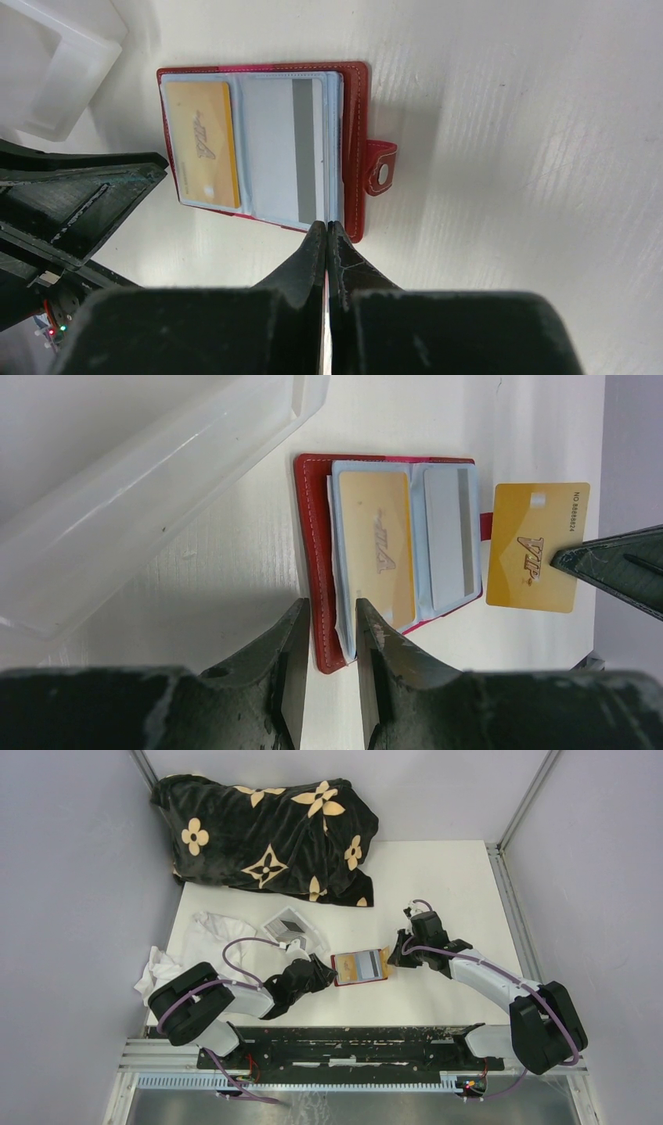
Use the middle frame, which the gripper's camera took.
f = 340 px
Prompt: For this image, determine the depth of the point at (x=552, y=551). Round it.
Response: 22 cm

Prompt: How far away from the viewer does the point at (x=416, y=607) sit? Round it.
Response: 20 cm

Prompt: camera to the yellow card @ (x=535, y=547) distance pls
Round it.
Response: 22 cm

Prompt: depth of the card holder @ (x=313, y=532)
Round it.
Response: 15 cm

